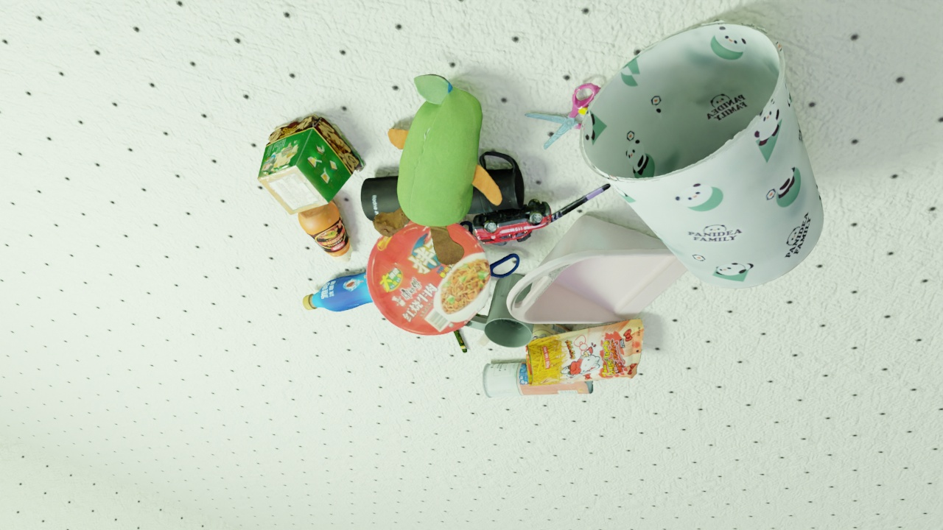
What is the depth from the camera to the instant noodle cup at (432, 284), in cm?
106.6
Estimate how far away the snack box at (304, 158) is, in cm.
101.3
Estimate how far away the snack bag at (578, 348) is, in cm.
120.0
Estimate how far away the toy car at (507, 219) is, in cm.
101.5
